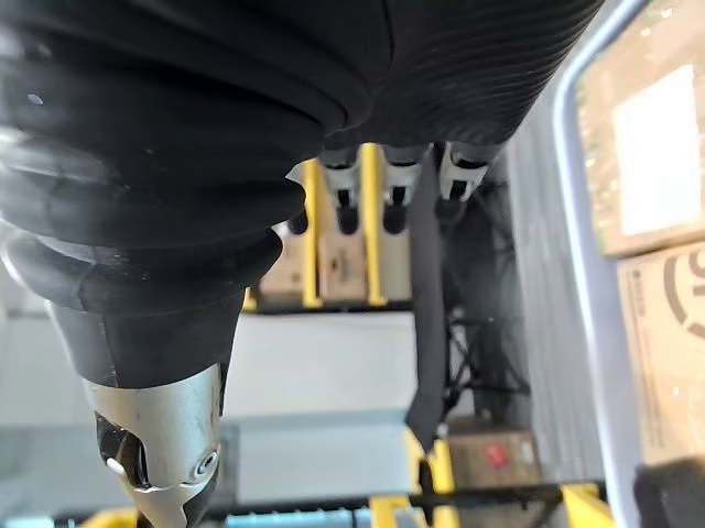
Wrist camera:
**Question:** Please compare point (217, 438) and point (416, 25) and say which is nearer to the camera.
**Answer:** point (416, 25)

**Question:** Please compare point (646, 267) and point (192, 506) and say which is nearer to the camera.
**Answer:** point (192, 506)

**Question:** Please compare point (445, 63) and point (661, 231) and say which is nearer to the camera.
**Answer:** point (445, 63)

**Question:** What's the distance between point (661, 231) and point (445, 63), in inches?
**Answer:** 10.8 inches

**Question:** depth from camera for point (543, 376)
(in inches)
**Answer:** 43.0 inches

